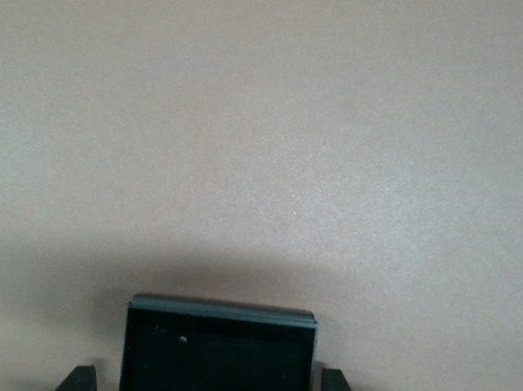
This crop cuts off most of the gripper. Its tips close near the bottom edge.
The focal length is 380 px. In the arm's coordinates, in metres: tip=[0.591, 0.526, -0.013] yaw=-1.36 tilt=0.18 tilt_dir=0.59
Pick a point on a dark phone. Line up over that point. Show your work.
Dark phone: at (215, 389)
Where the gripper would land: (212, 376)
Offset right in the image ≈ 0.005 m
Offset up in the image ≈ 0.003 m
Image right, in the arm's axes = (cos(yaw), sin(yaw)) = (cos(-1.36), sin(-1.36)) = (0.209, -0.978)
Image up, in the arm's axes = (-sin(yaw), cos(yaw)) = (0.978, 0.209)
Move = offset right * image right + offset up * image up = 0.005 * (0.209, -0.978) + 0.003 * (0.978, 0.209) = (0.004, -0.004) m
New position = tip + move = (0.591, 0.526) + (0.004, -0.004) = (0.595, 0.522) m
Length of the move = sqrt(0.004^2 + (-0.004)^2) = 0.006 m
Already lined up (within 0.02 m)? 0.006 < 0.02, so yes
